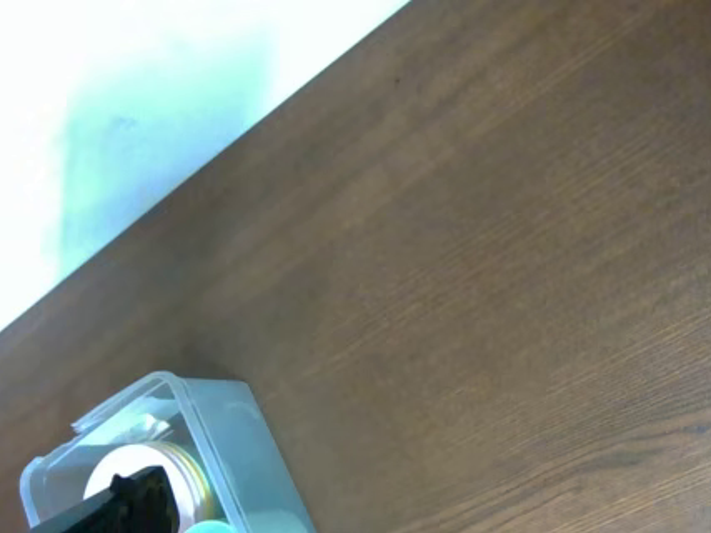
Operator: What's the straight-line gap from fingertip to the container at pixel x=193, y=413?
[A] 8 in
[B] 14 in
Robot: [B] 14 in
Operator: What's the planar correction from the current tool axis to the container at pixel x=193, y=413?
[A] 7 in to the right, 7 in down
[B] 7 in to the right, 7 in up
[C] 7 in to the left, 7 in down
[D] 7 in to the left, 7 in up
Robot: [C] 7 in to the left, 7 in down
